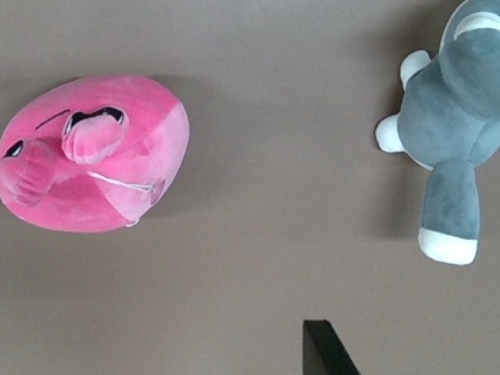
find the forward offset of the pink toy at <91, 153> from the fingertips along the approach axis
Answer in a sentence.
I'd say 221mm.
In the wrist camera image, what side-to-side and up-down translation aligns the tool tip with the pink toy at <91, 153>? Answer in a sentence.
The offset is 54mm left and 24mm up.
